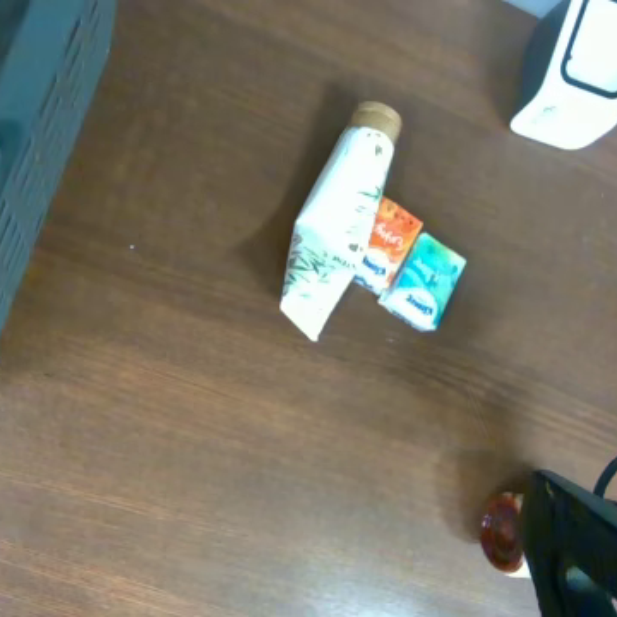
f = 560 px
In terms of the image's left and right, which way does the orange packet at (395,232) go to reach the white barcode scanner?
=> right
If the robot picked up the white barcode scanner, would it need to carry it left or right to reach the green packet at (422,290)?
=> left
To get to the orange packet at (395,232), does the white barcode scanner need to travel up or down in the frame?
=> down
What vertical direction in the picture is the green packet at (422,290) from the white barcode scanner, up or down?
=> down
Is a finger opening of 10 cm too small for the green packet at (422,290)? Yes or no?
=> No.
